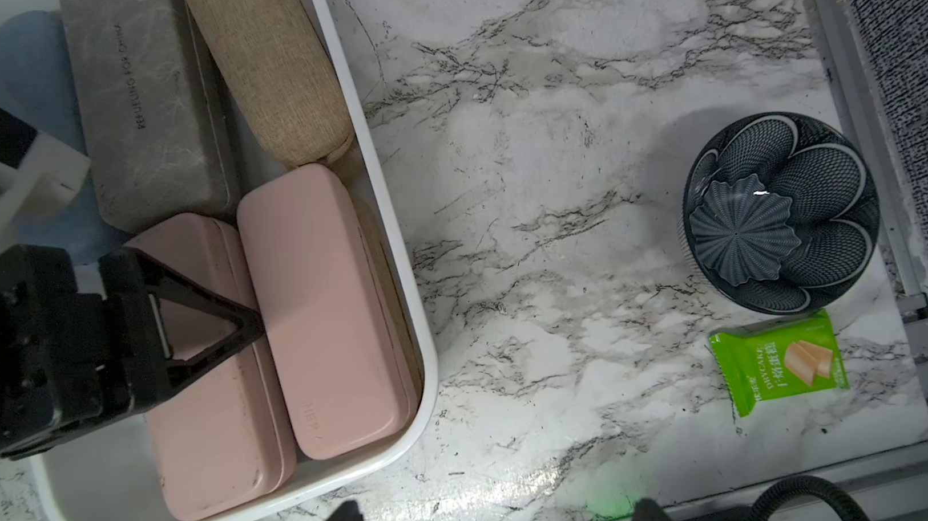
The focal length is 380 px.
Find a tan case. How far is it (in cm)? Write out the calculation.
Position in the image: (266, 61)
Edge pixels: (227, 86), (321, 40)
Span in the image = sqrt((321 - 227)**2 + (86 - 40)**2) = 105 px
Physical span ~ 6.2 cm
Distance = focal length * physical span / span in the image = 380 * 6.2 / 105 = 22.4 cm
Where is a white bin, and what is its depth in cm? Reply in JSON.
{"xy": [332, 483], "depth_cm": 22.4}
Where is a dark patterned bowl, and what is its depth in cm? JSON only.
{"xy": [783, 216], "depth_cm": 27.0}
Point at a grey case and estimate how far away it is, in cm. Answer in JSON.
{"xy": [141, 98], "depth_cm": 24.0}
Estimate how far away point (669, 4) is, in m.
0.305
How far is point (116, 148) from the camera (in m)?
0.237
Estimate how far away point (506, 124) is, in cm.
30.5
